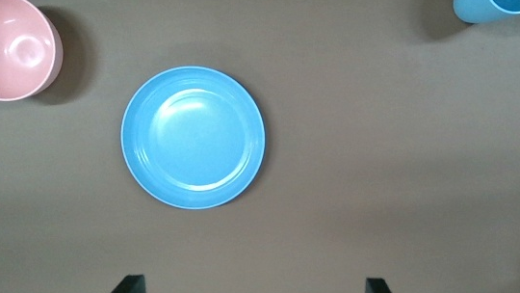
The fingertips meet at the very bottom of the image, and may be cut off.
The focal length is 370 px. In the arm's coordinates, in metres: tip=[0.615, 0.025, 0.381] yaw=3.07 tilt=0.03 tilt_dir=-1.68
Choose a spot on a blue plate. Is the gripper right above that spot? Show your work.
Blue plate: pixel (192, 130)
Going straight down, the gripper lands at: (273, 169)
Gap right in the image ≈ -0.116 m
Gap up in the image ≈ 0.059 m
Image right, in the arm's axes = (cos(yaw), sin(yaw)) = (cos(3.07), sin(3.07)) = (-0.997, 0.072)
Image up, in the arm's axes = (-sin(yaw), cos(yaw)) = (-0.072, -0.997)
Move = gap right * image right + gap up * image up = -0.116 * (-0.997, 0.072) + 0.059 * (-0.072, -0.997) = (0.111, -0.067) m
Target = tip + move = (0.615, 0.025) + (0.111, -0.067) = (0.726, -0.042) m
Length of the move = sqrt(0.111^2 + (-0.067)^2) = 0.130 m
Lined up (within 0.02 m)? 0.130 >= 0.02, so no
